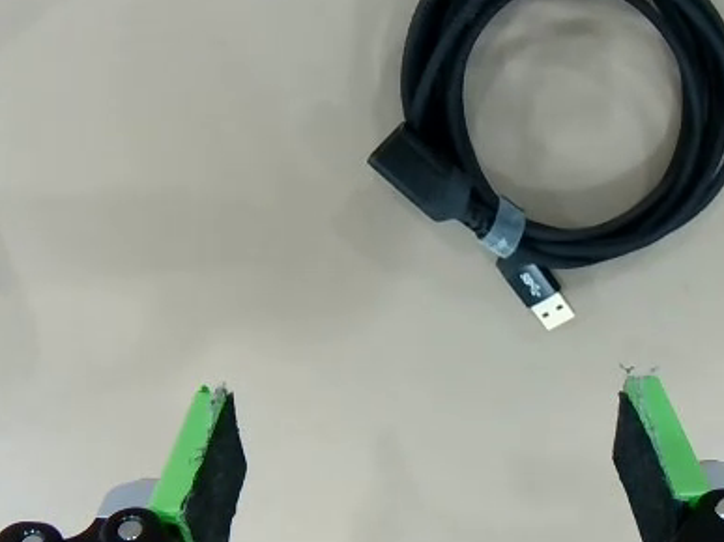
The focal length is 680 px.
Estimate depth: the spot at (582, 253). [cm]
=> 22.2
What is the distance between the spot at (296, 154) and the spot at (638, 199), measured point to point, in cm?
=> 12.7
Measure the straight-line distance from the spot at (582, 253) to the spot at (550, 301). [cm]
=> 2.2
